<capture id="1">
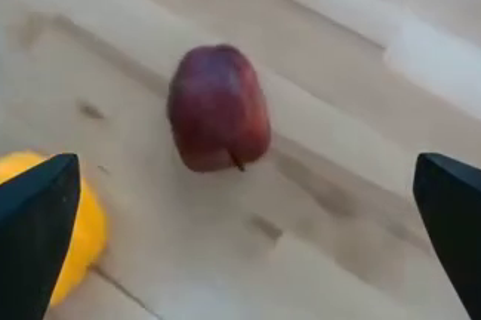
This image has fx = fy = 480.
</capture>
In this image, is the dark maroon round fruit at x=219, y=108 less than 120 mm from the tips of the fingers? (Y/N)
N
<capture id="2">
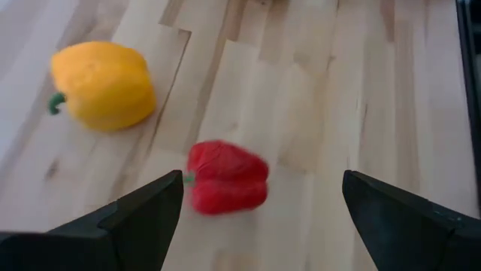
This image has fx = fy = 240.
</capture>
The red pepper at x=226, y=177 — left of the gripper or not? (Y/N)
Y
